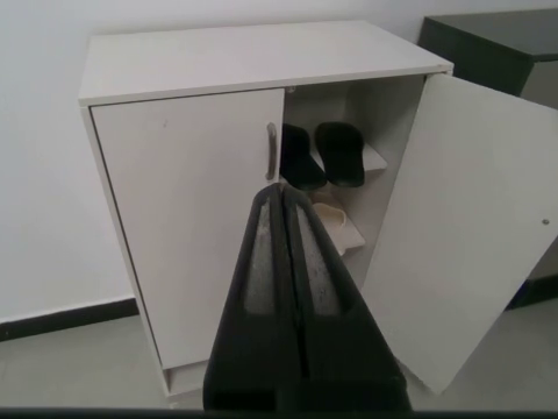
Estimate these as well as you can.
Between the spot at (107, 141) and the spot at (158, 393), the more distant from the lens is the spot at (158, 393).
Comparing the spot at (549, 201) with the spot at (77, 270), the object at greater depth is the spot at (77, 270).
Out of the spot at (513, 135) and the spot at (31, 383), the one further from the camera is the spot at (31, 383).
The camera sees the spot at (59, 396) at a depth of 0.955 meters.
